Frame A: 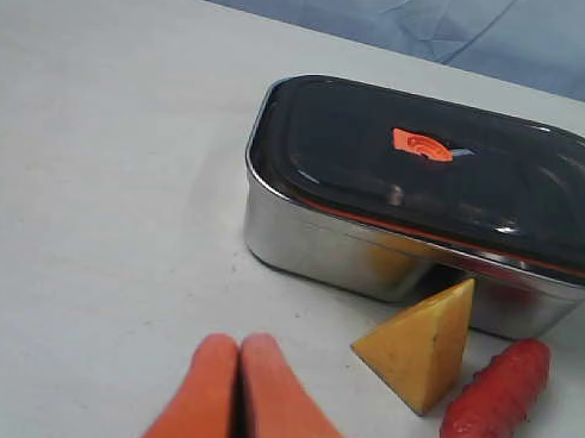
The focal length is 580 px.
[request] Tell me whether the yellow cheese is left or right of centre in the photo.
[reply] right
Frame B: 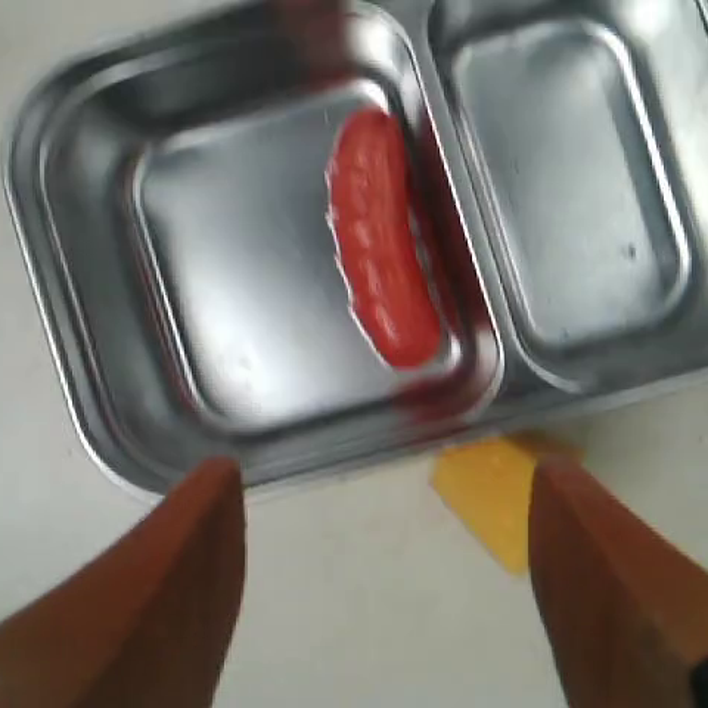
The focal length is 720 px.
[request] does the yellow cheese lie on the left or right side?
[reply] right
